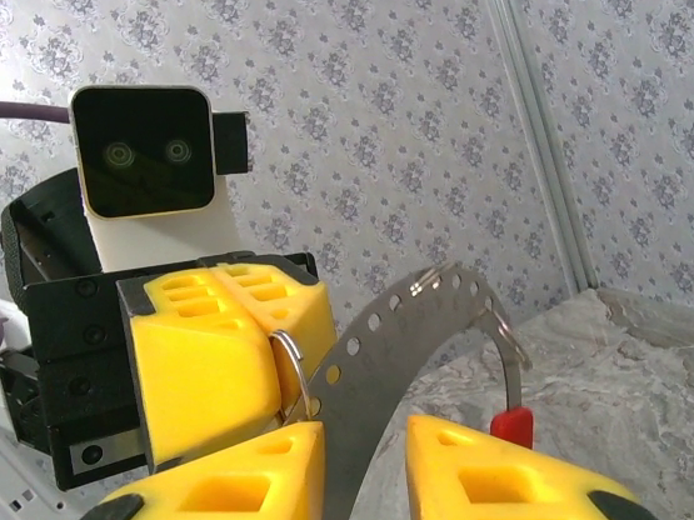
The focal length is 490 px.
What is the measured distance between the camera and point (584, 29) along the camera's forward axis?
67.0cm

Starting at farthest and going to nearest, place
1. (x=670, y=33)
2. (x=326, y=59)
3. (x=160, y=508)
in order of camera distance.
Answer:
(x=326, y=59) → (x=670, y=33) → (x=160, y=508)

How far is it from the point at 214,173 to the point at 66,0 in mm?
635

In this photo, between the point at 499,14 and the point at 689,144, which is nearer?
the point at 689,144

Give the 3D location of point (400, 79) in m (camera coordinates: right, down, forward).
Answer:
(0.084, -0.283, 0.758)

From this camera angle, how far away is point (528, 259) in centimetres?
86.1

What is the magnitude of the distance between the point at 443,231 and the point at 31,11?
0.651 metres

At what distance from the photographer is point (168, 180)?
168 millimetres

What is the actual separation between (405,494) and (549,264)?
514 millimetres

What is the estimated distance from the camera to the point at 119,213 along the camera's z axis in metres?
0.163

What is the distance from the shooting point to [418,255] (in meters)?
0.805

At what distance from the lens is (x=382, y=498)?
1.813 ft

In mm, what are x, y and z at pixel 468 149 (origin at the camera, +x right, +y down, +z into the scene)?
(201, -184, 804)

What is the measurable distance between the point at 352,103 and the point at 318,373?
691 millimetres

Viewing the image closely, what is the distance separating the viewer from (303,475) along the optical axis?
0.233ft

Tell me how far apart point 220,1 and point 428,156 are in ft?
1.245

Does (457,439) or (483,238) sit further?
(483,238)

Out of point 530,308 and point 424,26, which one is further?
point 530,308

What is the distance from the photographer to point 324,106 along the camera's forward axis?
734 mm

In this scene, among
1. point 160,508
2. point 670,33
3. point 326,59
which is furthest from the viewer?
point 326,59

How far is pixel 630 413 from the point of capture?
1.726ft

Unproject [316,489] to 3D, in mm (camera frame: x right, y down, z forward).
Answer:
(-5, 39, 83)

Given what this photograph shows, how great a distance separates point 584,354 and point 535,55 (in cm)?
47.7
